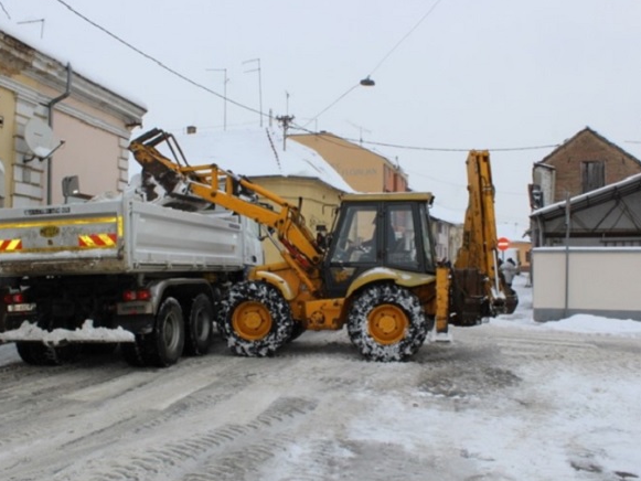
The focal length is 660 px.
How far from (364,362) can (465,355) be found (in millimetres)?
1742

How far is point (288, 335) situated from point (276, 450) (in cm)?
455

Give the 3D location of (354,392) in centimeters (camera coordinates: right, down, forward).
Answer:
(37, 164, 718)

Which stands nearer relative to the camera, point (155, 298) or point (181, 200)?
point (155, 298)

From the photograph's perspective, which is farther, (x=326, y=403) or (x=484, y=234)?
(x=484, y=234)

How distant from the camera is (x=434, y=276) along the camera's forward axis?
9526 mm

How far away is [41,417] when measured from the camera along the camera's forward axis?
603cm

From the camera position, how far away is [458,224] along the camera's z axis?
6093 cm

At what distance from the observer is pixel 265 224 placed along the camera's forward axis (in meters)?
10.3

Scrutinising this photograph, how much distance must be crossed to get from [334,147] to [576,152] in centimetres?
1477

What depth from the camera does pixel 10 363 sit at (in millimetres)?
9154

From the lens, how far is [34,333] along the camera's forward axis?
8.22 metres

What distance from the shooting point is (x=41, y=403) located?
21.7 ft

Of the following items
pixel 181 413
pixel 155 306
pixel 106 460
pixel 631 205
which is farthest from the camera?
pixel 631 205

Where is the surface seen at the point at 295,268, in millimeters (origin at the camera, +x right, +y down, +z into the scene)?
(-384, 425, 9997)

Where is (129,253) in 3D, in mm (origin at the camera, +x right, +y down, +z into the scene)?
(-2226, 148, 7665)

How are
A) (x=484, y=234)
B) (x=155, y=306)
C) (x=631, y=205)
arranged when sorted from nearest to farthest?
(x=155, y=306), (x=484, y=234), (x=631, y=205)

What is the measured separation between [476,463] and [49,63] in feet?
37.0

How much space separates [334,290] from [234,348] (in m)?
1.69

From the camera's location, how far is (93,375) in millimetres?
8200

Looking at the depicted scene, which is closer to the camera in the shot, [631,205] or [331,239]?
[331,239]

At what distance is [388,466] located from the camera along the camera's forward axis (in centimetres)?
473

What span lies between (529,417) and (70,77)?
1107 cm
